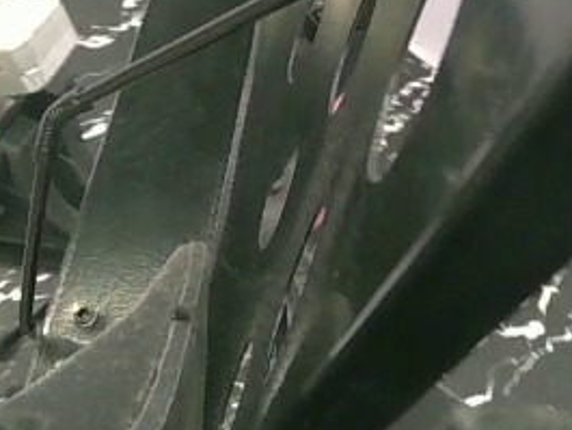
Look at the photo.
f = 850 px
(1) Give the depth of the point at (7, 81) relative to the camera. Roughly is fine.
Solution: 14 in
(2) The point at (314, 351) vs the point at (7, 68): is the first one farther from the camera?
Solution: No
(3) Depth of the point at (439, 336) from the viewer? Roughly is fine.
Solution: 3 in
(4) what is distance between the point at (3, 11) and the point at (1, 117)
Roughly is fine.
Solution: 2 in
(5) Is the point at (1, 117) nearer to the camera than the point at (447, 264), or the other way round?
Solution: The point at (447, 264)
